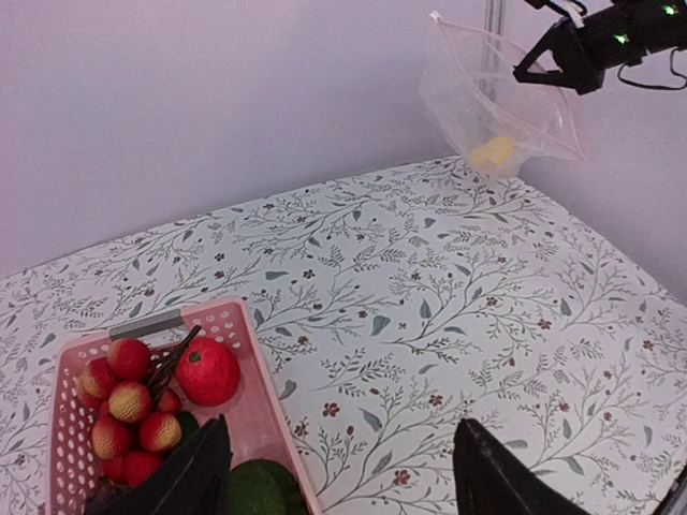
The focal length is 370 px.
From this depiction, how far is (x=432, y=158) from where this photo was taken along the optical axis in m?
0.800

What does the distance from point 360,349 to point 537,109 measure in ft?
1.075

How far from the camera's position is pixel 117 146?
0.498m

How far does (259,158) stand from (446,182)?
35.2cm

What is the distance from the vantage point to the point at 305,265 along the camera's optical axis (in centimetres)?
50.4

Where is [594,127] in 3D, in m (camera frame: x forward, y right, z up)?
(0.537, 0.468, 0.233)

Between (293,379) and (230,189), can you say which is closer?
(293,379)

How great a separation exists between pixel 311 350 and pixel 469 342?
17.8cm

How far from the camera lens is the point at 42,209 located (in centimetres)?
48.2

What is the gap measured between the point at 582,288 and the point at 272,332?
16.86 inches

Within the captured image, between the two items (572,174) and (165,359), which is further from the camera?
(572,174)

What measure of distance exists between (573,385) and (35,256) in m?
0.852

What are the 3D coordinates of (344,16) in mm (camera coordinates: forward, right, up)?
(537, 6, 404)

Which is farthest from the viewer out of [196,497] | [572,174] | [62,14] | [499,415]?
[572,174]

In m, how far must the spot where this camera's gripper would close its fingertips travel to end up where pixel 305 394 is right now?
0.274

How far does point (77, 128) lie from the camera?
44.9cm

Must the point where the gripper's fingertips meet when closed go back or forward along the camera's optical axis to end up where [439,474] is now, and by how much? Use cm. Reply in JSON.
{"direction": "forward", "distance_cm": 18.3}

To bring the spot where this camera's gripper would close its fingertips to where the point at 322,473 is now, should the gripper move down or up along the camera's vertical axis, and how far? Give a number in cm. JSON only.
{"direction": "down", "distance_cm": 14.4}

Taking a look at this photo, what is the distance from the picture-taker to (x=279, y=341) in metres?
0.403

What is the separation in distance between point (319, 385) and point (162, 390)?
0.513ft

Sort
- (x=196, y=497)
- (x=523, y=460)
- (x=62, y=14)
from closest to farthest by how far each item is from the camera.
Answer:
(x=196, y=497), (x=523, y=460), (x=62, y=14)

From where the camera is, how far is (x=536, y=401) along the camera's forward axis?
0.323 m

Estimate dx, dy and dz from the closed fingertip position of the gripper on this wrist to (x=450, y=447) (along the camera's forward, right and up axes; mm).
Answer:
(203, 101, -129)

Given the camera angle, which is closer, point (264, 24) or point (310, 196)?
point (264, 24)

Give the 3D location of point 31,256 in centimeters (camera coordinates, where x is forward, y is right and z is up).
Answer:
(51.0, -57.0, -0.7)

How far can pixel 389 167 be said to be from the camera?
762 millimetres

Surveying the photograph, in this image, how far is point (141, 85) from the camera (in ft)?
1.523
